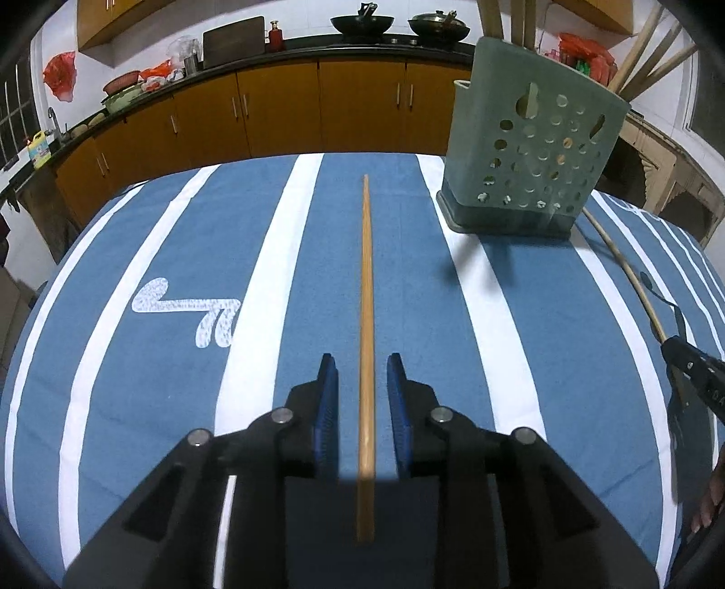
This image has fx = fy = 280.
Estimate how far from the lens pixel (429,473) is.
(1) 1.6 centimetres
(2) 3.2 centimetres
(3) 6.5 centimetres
3
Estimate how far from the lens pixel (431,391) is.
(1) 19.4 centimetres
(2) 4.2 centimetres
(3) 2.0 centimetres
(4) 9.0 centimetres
4
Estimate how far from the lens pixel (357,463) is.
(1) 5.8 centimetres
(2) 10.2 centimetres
2
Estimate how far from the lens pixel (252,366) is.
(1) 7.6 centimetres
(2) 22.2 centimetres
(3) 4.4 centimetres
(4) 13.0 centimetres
4
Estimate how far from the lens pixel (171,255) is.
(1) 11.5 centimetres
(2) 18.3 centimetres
2
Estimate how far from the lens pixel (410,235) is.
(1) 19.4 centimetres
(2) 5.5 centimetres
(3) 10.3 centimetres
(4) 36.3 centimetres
1
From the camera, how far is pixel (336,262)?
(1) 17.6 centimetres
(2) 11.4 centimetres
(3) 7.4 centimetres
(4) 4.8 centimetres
1
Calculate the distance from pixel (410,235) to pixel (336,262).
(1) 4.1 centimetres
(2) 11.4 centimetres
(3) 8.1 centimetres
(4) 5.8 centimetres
4
